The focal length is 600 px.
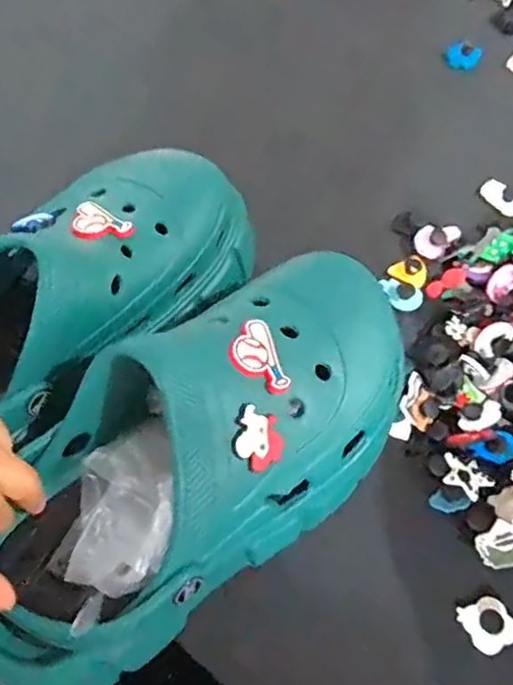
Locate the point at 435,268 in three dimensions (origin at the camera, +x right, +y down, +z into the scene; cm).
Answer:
(11.7, -4.8, 41.2)

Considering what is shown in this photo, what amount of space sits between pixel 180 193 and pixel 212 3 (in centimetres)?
28.9

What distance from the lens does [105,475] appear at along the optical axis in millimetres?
264

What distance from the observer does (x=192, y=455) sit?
0.808 ft

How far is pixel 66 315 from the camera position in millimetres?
281

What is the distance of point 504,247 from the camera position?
15.76 inches

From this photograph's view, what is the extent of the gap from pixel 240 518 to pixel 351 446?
0.068 meters

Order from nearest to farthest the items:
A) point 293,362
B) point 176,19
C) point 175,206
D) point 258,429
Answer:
point 258,429 < point 293,362 < point 175,206 < point 176,19

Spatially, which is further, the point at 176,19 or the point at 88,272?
the point at 176,19

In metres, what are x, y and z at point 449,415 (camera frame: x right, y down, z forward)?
(0.111, 0.043, 0.357)

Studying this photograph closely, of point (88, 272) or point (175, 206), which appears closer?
point (88, 272)

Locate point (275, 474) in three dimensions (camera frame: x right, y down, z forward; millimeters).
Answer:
(8, 59, 268)

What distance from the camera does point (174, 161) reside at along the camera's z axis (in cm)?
35.9

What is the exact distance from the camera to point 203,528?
0.253 meters

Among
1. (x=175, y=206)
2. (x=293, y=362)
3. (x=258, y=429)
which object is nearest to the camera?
(x=258, y=429)

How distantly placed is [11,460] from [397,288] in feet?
0.864

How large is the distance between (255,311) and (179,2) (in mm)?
379

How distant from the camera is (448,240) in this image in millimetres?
422

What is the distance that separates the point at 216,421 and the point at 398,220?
24.1cm

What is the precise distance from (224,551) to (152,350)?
0.096 meters

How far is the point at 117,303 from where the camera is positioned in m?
0.300

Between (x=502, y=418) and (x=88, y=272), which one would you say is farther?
(x=502, y=418)

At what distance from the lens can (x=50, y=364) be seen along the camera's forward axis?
284mm
